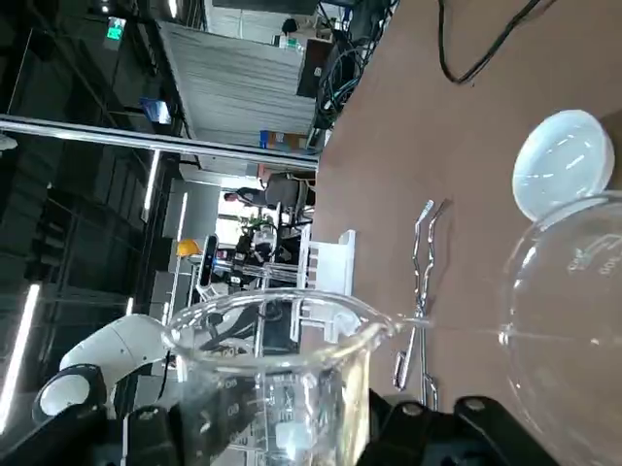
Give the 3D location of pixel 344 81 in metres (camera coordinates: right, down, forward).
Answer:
(0.081, -0.386, 0.942)

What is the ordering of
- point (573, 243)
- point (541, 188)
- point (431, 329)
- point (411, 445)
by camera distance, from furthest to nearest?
point (431, 329) → point (541, 188) → point (573, 243) → point (411, 445)

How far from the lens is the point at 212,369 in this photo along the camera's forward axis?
0.099 metres

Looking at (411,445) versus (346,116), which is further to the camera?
(346,116)

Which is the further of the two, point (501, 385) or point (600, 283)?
point (501, 385)

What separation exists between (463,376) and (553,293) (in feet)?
0.565

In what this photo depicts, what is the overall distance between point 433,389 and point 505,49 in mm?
327

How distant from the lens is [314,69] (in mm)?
1171

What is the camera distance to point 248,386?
0.098m

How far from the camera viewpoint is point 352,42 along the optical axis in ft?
2.906

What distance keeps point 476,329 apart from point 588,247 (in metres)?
0.203

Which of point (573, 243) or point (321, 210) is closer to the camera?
point (573, 243)

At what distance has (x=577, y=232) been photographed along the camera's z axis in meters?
0.131

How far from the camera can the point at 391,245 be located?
0.545 m

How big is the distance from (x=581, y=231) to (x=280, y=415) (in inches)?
4.62

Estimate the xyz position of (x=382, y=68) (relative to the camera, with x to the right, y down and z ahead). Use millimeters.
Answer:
(129, -307, 692)

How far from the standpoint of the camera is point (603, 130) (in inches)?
7.81

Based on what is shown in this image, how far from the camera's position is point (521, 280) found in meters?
0.189

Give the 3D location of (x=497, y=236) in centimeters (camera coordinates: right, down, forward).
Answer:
(15.2, 0.1, 30.8)

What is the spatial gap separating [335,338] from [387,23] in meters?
0.733

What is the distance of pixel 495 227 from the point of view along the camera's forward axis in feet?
1.025

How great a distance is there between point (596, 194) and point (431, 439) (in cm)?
18.4

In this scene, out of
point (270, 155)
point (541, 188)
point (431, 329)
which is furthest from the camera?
point (270, 155)
